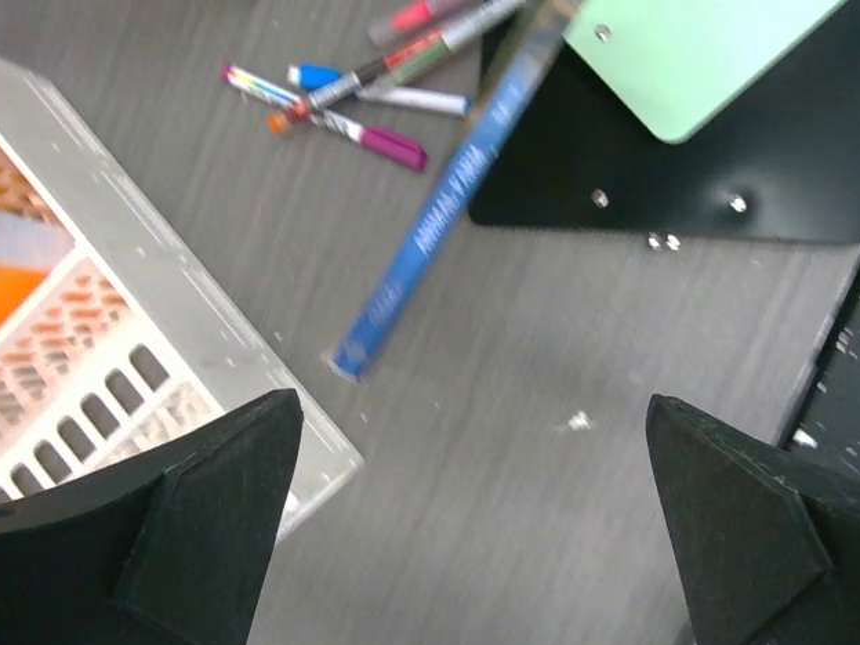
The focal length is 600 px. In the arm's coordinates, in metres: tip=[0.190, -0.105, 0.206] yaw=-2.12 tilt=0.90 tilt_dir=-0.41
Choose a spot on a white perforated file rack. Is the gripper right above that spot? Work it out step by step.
White perforated file rack: pixel (126, 355)
Spot straight below the gripper: (533, 369)
Error right in the image ≈ -0.258 m
Error up in the image ≈ 0.008 m
Image right, in the arm's axes = (cos(yaw), sin(yaw)) = (cos(-2.12), sin(-2.12)) = (-0.522, -0.853)
Image up, in the arm's axes = (-sin(yaw), cos(yaw)) = (0.853, -0.522)
Move = error right * image right + error up * image up = -0.258 * (-0.522, -0.853) + 0.008 * (0.853, -0.522) = (0.142, 0.216) m
New position = tip + move = (0.190, -0.105) + (0.142, 0.216) = (0.332, 0.111) m
Length of the move = sqrt(0.142^2 + 0.216^2) = 0.258 m
Lined up (within 0.02 m)? 0.258 >= 0.02, so no
